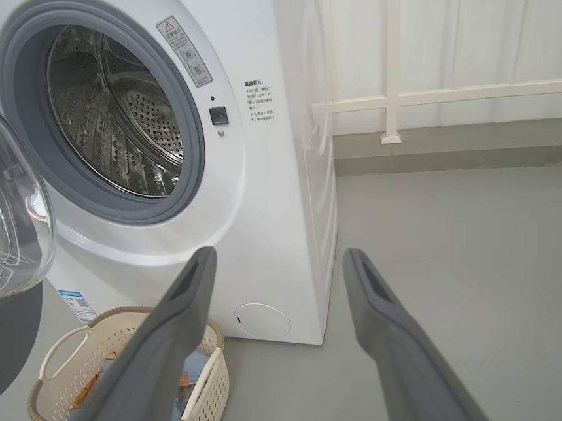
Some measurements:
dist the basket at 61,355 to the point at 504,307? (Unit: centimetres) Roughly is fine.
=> 80 cm
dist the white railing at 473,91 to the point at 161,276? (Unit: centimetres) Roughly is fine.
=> 107 cm
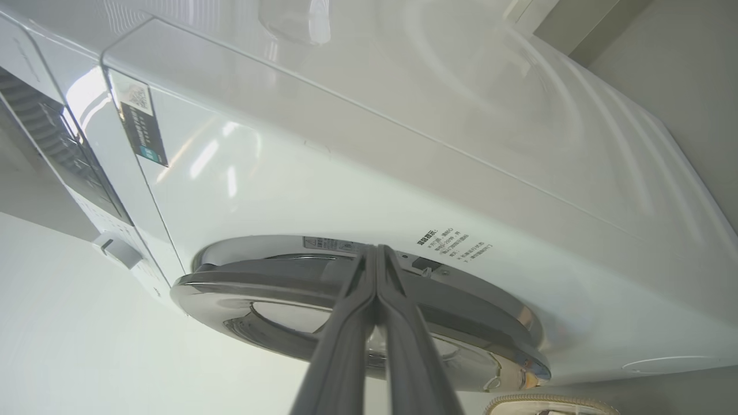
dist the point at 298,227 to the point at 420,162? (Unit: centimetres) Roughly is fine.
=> 9 cm
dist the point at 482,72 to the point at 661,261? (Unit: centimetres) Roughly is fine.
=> 19 cm
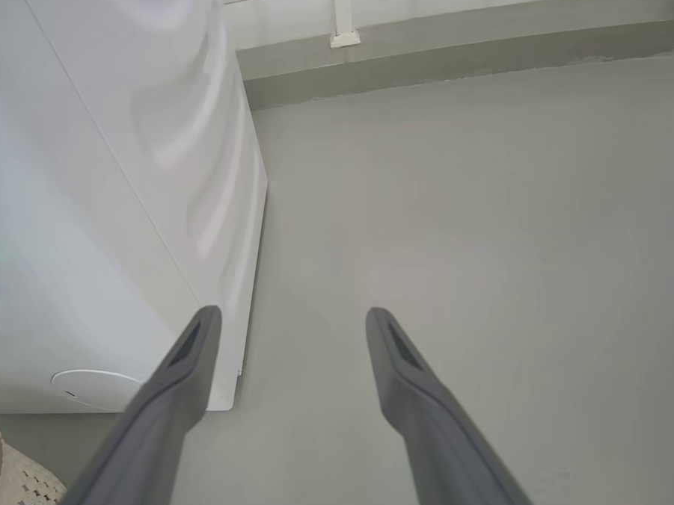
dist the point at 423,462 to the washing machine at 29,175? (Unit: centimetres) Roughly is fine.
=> 18 cm
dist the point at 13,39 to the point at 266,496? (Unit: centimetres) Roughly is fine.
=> 36 cm
